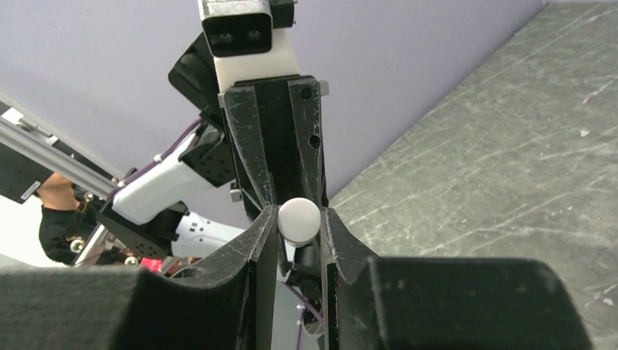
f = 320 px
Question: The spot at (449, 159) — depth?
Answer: Looks like 63.9 cm.

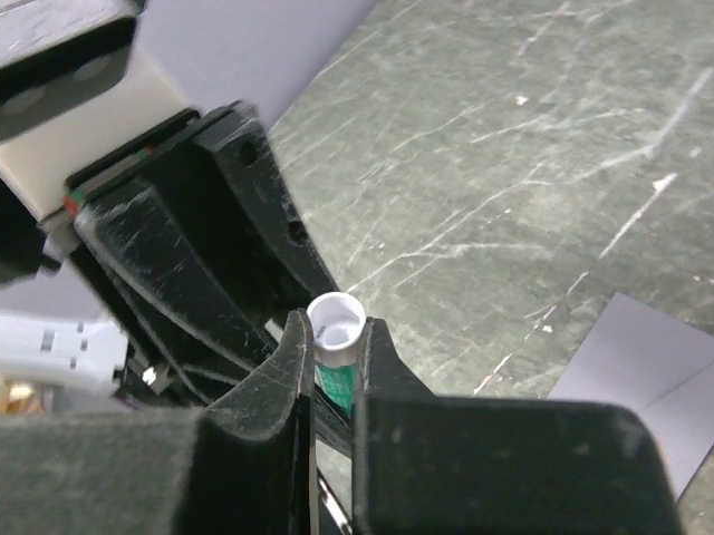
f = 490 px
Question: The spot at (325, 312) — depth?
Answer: Looks like 13.9 cm.

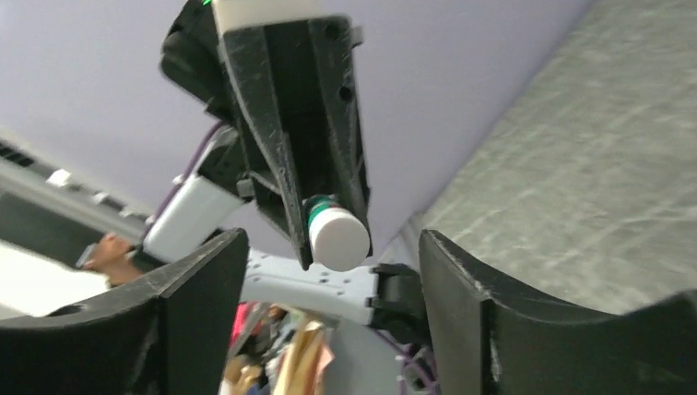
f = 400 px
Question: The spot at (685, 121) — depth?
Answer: Looks like 43.7 cm.

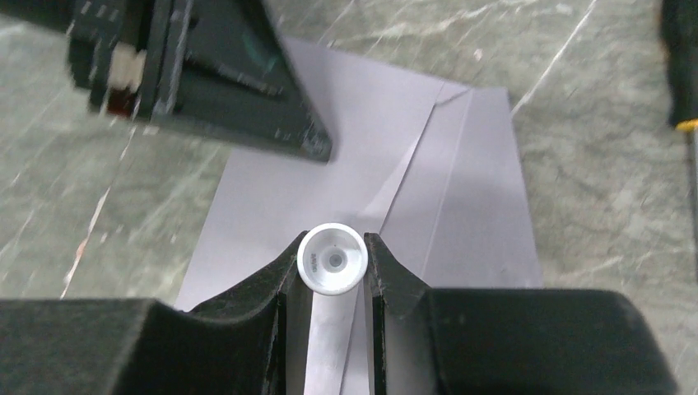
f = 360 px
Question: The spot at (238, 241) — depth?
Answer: Looks like 17.7 cm.

